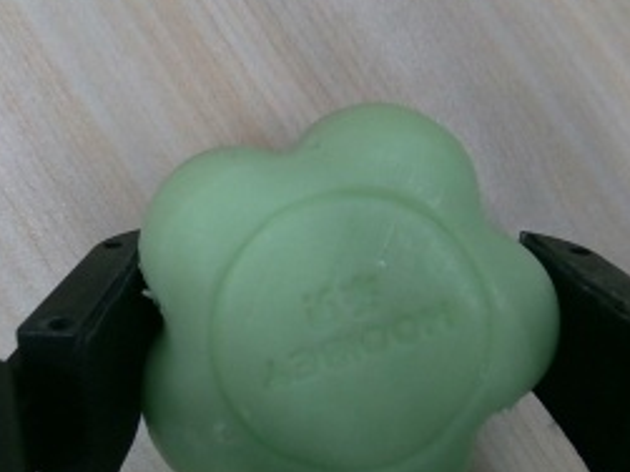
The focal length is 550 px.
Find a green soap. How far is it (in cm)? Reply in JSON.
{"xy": [360, 307], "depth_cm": 6.7}
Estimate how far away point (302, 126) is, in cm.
11.3
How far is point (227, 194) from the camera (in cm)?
7.2
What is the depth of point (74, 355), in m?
0.06
